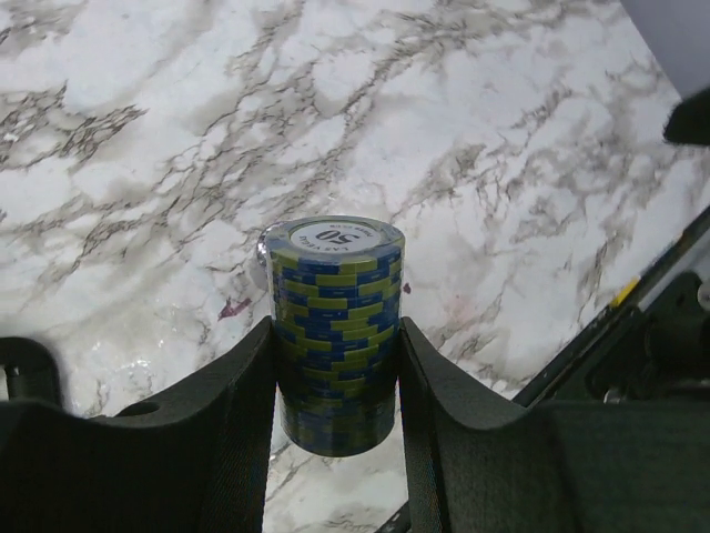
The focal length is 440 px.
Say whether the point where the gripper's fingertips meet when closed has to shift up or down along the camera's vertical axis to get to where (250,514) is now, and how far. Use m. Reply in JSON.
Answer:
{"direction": "down", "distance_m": 0.033}

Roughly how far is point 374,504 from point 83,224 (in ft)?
1.008

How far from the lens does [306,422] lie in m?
0.130

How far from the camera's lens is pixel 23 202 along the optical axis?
304 mm

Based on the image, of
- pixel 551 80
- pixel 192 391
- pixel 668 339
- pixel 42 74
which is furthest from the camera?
pixel 551 80

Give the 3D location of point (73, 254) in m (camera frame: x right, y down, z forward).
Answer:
(-0.204, -0.012, 0.308)

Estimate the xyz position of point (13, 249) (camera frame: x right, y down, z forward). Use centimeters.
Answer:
(-23.9, -1.6, 29.8)

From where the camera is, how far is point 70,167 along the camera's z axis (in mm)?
317

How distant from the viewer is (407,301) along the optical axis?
1.247 ft

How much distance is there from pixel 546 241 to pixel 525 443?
1.435ft

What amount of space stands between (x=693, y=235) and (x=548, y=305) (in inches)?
9.18

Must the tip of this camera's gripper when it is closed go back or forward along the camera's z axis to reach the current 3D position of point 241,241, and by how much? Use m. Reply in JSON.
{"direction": "forward", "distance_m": 0.196}

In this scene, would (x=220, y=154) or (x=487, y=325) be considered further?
(x=487, y=325)

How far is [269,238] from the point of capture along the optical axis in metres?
0.123

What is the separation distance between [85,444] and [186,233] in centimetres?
31.3

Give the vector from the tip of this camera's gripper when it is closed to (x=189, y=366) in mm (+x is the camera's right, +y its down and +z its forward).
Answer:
(-118, 51, 170)

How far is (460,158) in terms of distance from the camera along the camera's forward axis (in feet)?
1.381

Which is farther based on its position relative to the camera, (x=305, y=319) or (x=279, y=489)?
(x=279, y=489)

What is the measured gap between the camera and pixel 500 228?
0.422 metres

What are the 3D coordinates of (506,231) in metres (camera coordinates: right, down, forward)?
(0.144, -0.039, 0.423)

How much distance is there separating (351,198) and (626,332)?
0.315 metres

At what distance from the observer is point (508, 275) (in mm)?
416

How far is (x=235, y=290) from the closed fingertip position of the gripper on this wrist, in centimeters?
20.9

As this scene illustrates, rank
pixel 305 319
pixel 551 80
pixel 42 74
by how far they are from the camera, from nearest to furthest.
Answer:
1. pixel 305 319
2. pixel 42 74
3. pixel 551 80

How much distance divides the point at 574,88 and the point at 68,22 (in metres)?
0.489

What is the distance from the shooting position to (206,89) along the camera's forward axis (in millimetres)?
357

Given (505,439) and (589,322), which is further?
(589,322)
